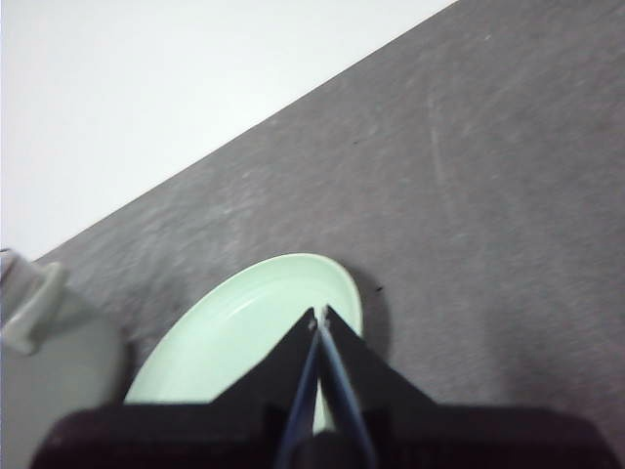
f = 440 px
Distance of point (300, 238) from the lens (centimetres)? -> It's roughly 42.0 cm from the lens.
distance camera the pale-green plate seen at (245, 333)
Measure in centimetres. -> 35.1 cm from the camera.
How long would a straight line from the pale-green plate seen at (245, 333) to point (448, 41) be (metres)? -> That's roughly 0.458 m.
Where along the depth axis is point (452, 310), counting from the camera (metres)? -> Point (452, 310) sits about 0.265 m away.
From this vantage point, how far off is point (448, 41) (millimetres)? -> 575 mm, roughly.
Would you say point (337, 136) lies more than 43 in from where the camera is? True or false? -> False
